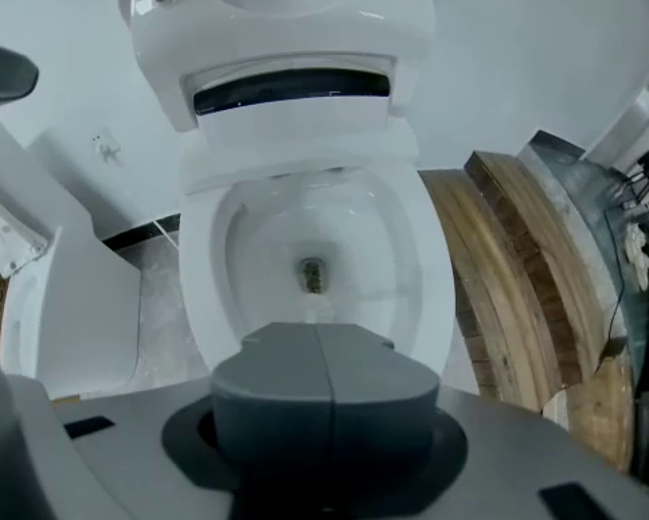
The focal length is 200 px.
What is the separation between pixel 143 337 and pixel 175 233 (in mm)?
427

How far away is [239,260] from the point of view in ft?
1.194

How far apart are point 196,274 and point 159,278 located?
0.617 m

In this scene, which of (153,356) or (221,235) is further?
(153,356)

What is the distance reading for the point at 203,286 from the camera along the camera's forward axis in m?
0.235

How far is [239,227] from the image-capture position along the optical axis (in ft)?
1.214

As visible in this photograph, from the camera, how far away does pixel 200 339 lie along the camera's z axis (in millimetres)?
210

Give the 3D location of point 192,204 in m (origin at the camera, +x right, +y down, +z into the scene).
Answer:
(-0.206, -0.088, 0.282)

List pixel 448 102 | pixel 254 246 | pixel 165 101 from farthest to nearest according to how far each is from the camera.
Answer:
pixel 448 102 > pixel 254 246 > pixel 165 101

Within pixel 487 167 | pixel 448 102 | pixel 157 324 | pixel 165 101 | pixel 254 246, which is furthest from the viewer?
pixel 487 167

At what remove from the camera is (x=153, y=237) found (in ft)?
2.319

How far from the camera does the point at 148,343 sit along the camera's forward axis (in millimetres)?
548

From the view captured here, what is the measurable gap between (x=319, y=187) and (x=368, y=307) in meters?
0.257

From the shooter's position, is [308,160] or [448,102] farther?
[448,102]

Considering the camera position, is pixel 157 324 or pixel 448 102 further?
pixel 157 324

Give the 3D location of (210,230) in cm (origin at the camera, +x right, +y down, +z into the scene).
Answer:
(-16.3, -4.3, 26.7)

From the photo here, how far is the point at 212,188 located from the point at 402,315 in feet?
1.151

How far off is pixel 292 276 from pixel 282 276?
29 mm

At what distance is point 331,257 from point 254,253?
17.5 cm

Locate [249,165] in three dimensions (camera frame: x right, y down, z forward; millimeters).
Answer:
(-111, -141, 279)

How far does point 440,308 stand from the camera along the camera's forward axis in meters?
0.232

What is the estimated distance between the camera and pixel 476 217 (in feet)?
2.230

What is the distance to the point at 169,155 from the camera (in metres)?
0.457
